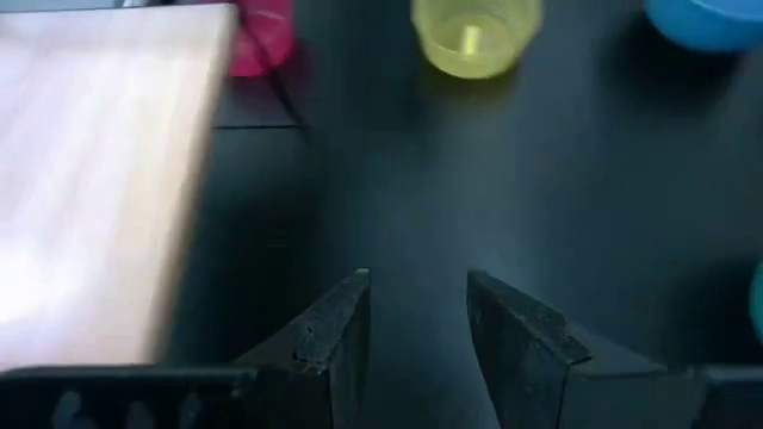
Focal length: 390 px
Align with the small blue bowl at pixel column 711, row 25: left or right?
From what I can see, right.
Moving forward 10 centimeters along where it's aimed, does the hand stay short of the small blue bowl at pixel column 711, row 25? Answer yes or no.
Yes
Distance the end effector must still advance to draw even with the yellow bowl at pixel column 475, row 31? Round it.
Roughly 0.37 meters ahead of the tips.
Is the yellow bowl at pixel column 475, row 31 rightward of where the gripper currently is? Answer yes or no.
Yes
